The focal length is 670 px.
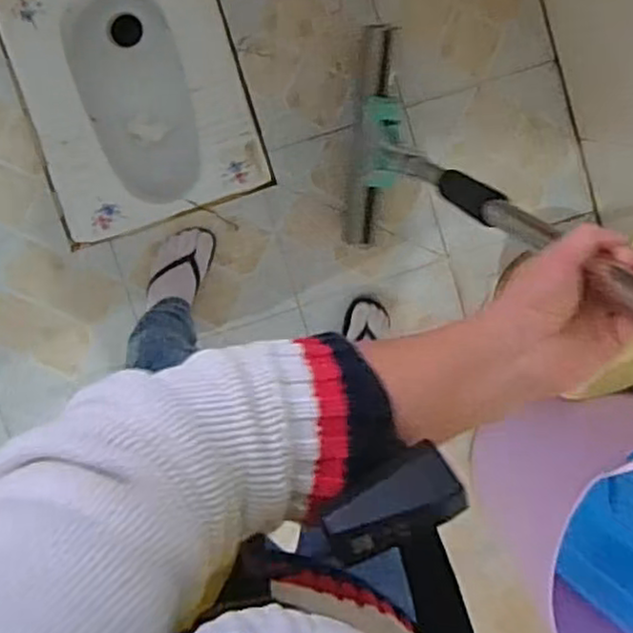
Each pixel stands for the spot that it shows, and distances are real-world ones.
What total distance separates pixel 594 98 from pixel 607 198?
184 mm

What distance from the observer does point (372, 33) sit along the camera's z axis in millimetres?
1066

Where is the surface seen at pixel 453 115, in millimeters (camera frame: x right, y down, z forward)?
(248, -384, 1222)

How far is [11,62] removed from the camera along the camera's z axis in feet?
3.54

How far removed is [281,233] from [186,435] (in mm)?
958

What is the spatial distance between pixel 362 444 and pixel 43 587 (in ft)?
0.56

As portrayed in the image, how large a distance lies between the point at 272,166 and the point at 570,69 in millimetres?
564

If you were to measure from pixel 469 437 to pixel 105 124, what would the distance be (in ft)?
3.02

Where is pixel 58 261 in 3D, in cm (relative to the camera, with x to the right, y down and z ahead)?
(-47.0, -11.1, 118.5)

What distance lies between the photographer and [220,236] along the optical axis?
1225 mm

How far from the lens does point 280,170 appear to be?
1.22 meters

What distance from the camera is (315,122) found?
119.6cm

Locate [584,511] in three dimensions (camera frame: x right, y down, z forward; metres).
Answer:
(0.470, 0.317, 1.382)

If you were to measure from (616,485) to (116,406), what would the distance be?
1.18m

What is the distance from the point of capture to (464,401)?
1.303ft

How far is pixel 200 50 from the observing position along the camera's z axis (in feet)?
3.67

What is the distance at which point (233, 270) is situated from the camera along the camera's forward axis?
1247 millimetres

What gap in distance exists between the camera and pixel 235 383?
35.4 centimetres
